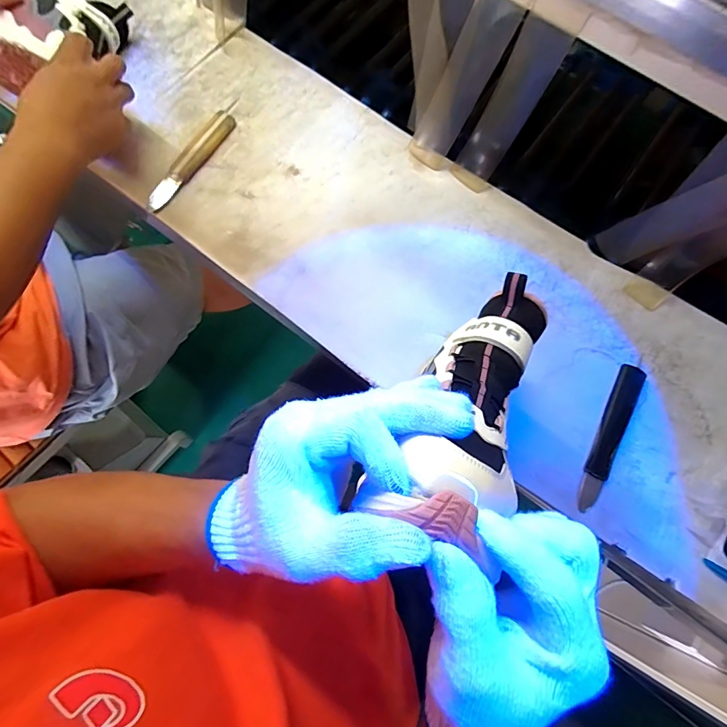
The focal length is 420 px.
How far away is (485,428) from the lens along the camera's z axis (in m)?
0.282

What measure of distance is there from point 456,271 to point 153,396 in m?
0.892

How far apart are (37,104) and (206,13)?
337mm

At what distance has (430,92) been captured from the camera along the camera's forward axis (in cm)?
49.5

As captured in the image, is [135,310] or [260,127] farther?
[135,310]

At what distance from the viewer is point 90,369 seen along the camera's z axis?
64.6cm

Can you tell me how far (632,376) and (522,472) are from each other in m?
0.165

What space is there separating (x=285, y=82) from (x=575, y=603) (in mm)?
660

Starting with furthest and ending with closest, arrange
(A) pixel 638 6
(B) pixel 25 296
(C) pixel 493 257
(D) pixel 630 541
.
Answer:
(B) pixel 25 296, (C) pixel 493 257, (D) pixel 630 541, (A) pixel 638 6

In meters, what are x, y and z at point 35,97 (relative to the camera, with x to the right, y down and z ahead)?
(-0.311, -0.252, 0.402)

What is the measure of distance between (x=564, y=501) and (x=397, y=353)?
0.233 m

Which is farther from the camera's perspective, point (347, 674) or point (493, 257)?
point (493, 257)

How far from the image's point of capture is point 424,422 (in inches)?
9.24

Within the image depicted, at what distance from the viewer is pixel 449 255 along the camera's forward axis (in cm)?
51.6

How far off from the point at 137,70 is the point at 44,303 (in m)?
0.346

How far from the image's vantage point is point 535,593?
202mm

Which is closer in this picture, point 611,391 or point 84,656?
point 84,656

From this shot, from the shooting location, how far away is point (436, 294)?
1.650 ft

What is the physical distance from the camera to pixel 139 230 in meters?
1.347

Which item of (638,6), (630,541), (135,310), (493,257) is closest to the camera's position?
(638,6)

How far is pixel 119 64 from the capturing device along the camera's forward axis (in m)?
0.473

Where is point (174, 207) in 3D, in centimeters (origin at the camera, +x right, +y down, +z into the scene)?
(-23.3, -19.3, 52.4)

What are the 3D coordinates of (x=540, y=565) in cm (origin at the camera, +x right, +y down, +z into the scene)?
(8.5, 9.7, 20.3)
